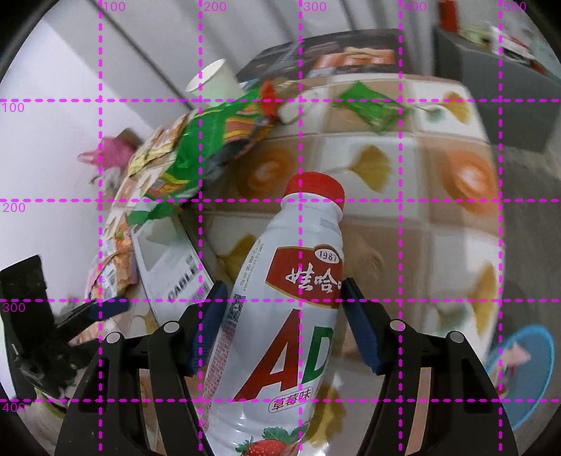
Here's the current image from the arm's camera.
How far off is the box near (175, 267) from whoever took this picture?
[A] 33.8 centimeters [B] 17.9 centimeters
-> B
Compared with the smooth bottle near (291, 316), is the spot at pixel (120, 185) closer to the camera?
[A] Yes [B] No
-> B
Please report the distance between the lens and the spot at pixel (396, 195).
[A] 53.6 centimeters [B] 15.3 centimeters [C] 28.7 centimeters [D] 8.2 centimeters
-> B
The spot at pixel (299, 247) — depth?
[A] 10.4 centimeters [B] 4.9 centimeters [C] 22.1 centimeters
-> A
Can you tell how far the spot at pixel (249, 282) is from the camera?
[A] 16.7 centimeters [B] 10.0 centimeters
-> B
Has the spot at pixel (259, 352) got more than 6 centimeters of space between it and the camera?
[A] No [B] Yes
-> B
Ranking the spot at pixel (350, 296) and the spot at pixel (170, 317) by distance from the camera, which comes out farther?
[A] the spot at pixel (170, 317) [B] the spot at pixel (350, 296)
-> A
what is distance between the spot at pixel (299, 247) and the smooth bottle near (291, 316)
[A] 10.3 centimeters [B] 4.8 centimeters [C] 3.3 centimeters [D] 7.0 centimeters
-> C
